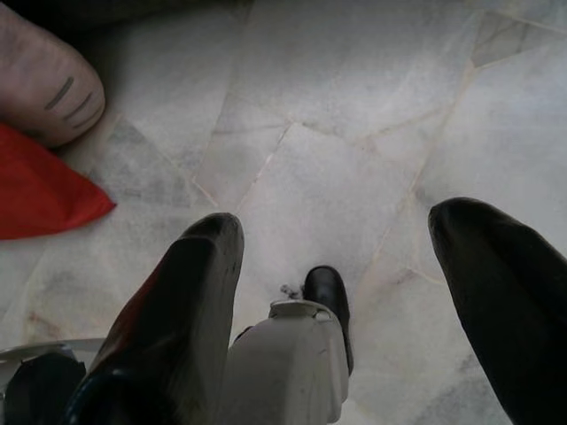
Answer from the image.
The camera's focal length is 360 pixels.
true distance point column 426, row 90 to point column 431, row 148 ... 10.1 centimeters
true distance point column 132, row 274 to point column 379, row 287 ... 47.7 centimeters
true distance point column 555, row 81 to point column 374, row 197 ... 34.3 centimeters
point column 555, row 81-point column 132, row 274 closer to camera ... Point column 555, row 81
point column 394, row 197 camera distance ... 61.9 centimeters
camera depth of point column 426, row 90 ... 61.4 centimeters
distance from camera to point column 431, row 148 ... 61.0 centimeters
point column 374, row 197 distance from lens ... 62.6 centimeters
